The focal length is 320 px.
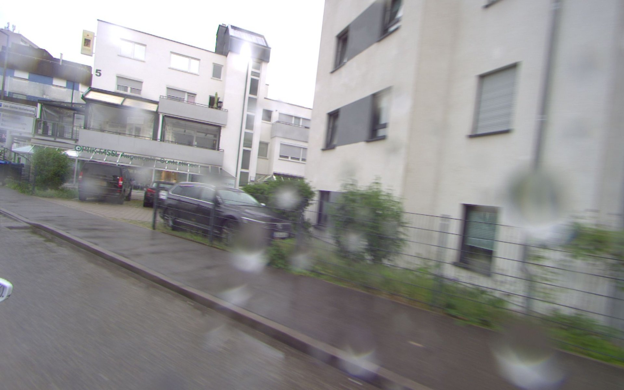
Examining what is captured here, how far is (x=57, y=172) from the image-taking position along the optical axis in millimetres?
16096

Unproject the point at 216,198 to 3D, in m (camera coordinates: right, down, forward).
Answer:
(-2.18, -0.11, 7.23)

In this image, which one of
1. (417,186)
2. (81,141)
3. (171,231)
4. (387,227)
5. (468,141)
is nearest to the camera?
(387,227)

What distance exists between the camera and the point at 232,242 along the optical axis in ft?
24.2

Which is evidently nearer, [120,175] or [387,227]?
[387,227]

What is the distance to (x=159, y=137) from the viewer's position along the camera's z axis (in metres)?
26.1

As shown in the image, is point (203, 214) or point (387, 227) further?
point (203, 214)

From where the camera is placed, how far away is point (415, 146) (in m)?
7.80

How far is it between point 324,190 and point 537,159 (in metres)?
7.04

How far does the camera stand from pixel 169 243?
23.6ft

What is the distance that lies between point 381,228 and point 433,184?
119 inches

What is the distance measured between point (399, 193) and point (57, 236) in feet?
25.9

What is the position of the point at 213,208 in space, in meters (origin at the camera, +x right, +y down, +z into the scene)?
(-2.27, 0.10, 7.28)

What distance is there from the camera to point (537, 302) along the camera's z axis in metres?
5.66

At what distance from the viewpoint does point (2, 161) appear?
2151 centimetres

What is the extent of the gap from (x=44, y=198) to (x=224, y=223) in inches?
483

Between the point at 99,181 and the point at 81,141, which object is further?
the point at 81,141

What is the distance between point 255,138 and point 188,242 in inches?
908

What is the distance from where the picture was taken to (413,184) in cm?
783

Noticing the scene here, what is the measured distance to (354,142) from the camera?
10104 mm

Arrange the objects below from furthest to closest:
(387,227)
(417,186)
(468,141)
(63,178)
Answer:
(63,178)
(417,186)
(468,141)
(387,227)

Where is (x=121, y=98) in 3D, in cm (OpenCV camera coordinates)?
(-1566, -826, 2618)

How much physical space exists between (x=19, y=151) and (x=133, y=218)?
25.7m
